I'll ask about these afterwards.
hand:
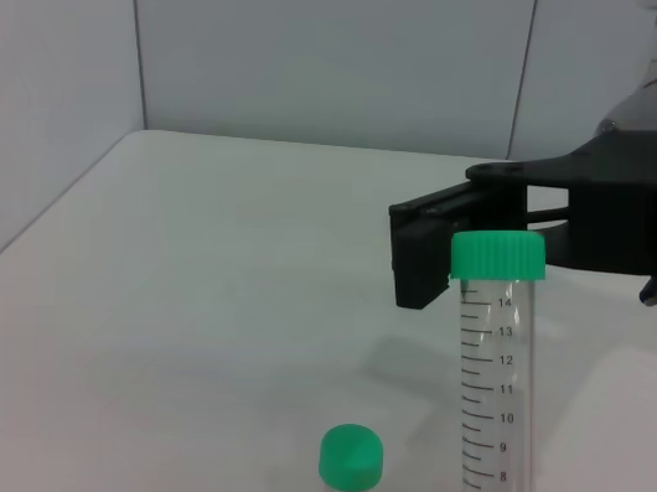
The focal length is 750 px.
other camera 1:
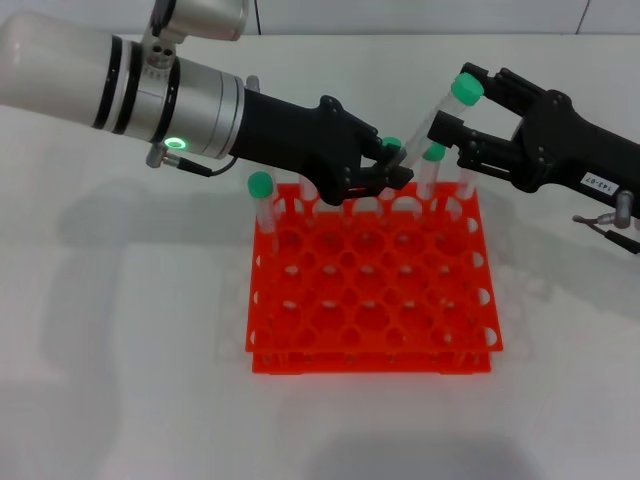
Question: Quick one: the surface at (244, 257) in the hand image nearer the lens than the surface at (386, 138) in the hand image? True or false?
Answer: True.

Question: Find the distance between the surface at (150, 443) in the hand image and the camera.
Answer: 403mm.

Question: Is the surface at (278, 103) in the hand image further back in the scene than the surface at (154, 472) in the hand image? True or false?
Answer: True.

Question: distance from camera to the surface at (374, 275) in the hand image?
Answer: 561mm.

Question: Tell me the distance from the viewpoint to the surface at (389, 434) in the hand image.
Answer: 420mm.

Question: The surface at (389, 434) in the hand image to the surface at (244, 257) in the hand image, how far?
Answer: 204mm.

